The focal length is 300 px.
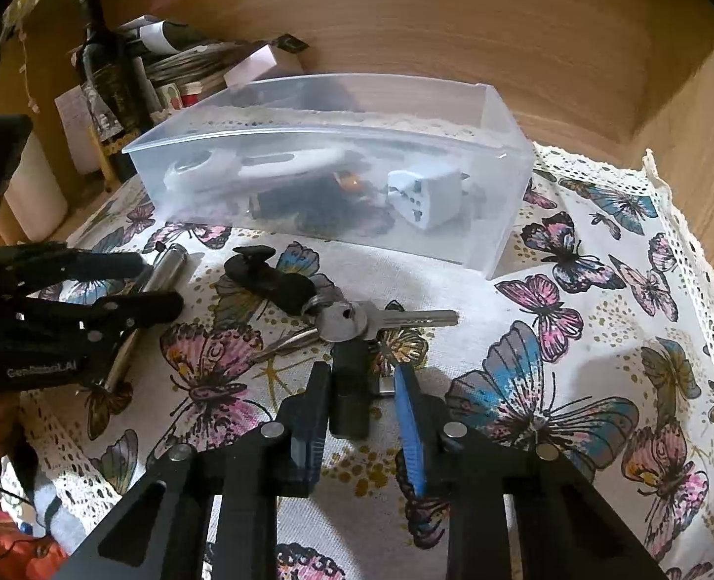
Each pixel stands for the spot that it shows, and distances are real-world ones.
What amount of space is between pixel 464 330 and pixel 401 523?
0.091 metres

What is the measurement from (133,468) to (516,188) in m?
0.216

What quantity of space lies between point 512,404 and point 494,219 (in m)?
0.086

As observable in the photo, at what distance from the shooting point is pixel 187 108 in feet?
0.663

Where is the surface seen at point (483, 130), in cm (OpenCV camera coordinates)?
(11.3, -14.5, 23.2)

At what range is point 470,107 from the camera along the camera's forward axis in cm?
22.4

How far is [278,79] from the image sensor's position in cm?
24.0

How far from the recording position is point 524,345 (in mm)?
130

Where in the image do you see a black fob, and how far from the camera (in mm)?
(269, 278), 150 mm

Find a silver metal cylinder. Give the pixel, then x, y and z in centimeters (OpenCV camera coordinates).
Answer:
[168,265], at (-11.7, -1.6, 16.3)

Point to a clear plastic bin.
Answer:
(496, 179)

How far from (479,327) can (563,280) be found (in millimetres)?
73

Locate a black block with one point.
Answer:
(351, 396)

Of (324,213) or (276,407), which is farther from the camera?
(324,213)

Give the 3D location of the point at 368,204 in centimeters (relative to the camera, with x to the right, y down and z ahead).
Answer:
(0.6, -4.4, 15.1)

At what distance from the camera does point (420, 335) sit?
0.454ft

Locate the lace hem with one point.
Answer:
[664,204]

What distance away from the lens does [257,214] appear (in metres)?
0.179

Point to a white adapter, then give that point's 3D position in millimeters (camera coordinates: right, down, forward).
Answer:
(425, 199), at (32, -43, 138)

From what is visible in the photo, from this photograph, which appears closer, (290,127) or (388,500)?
(388,500)

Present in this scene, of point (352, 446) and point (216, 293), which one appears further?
point (216, 293)

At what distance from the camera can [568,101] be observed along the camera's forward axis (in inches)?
9.56

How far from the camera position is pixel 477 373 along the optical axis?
124 mm
